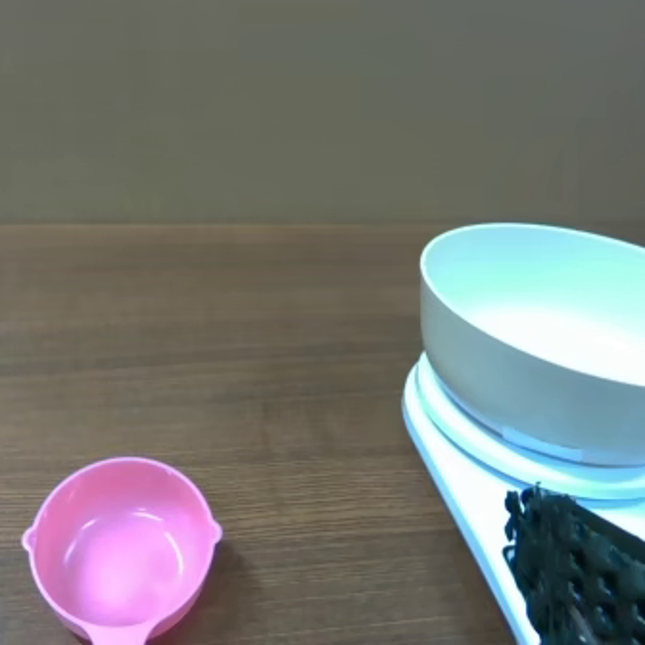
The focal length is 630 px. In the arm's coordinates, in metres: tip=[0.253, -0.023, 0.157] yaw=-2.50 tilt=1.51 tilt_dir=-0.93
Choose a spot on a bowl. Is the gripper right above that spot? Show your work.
Bowl: pixel (603, 354)
Going straight down, the gripper lands: below the picture
Error right in the picture: about 0.223 m
Error up in the picture: about 0.240 m
Picture right, in the arm's axes = (cos(yaw), sin(yaw)) = (cos(-2.50), sin(-2.50)) = (-0.801, -0.598)
Picture up, in the arm's axes = (-sin(yaw), cos(yaw)) = (0.598, -0.801)
Move = error right * picture right + error up * picture up = 0.223 * (-0.801, -0.598) + 0.240 * (0.598, -0.801) = (-0.035, -0.326) m
Goal = tip + move = (0.253, -0.023) + (-0.035, -0.326) = (0.218, -0.349) m
Distance to move = sqrt((-0.035)^2 + (-0.326)^2) = 0.328 m
Lined up (within 0.02 m)? 0.328 >= 0.02, so no
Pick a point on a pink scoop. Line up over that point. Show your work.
Pink scoop: pixel (119, 540)
Going straight down, the gripper lands: below the picture
Error right in the picture: about -0.048 m
Error up in the picture: about 0.127 m
Picture right, in the arm's axes = (cos(yaw), sin(yaw)) = (cos(-2.50), sin(-2.50)) = (-0.801, -0.598)
Picture up, in the arm's axes = (-sin(yaw), cos(yaw)) = (0.598, -0.801)
Move = error right * picture right + error up * picture up = -0.048 * (-0.801, -0.598) + 0.127 * (0.598, -0.801) = (0.114, -0.073) m
Goal = tip + move = (0.253, -0.023) + (0.114, -0.073) = (0.367, -0.096) m
Distance to move = sqrt(0.114^2 + (-0.073)^2) = 0.135 m
Lined up to begin with (within 0.02 m)? 0.135 >= 0.02, so no
